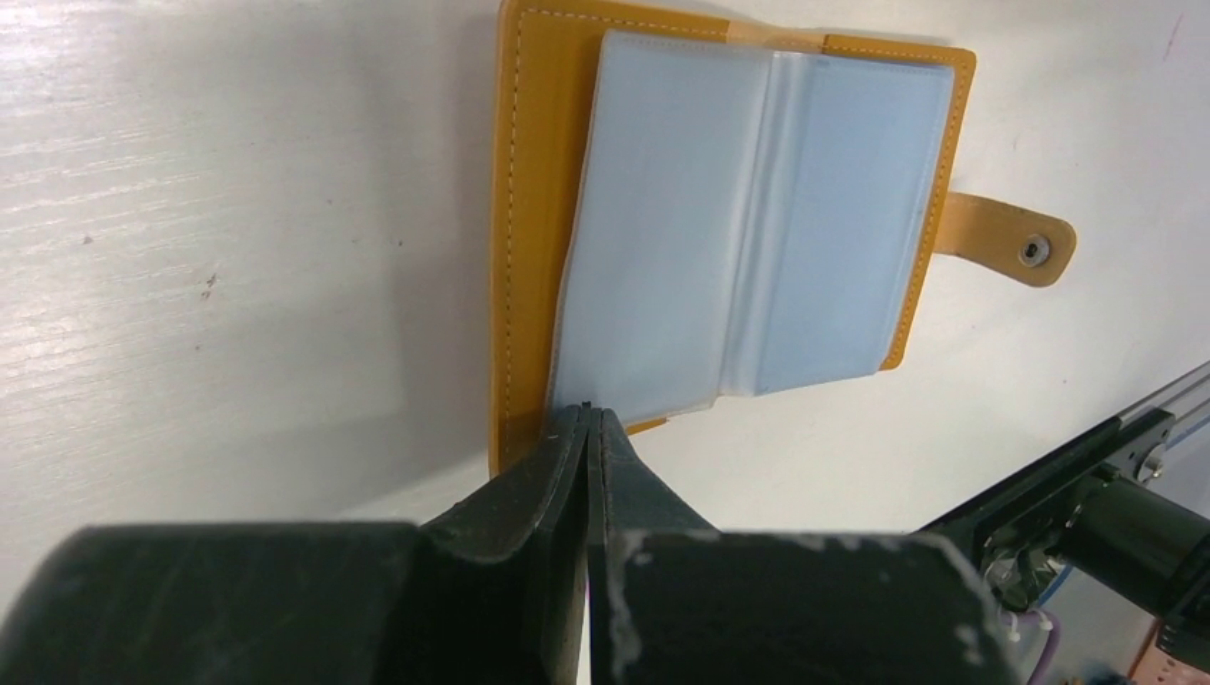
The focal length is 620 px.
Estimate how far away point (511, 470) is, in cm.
10.0
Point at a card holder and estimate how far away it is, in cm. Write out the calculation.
Position in the image: (762, 163)
Endpoints: (733, 392), (773, 51)
Size in the image = sqrt((773 - 733)**2 + (392 - 51)**2) = 343 px
Real size ~ 8.8 cm
Distance from the camera = focal length * real size / size in the image = 620 * 8.8 / 343 = 15.9 cm
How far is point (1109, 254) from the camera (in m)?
0.291
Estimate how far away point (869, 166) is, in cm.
16.7
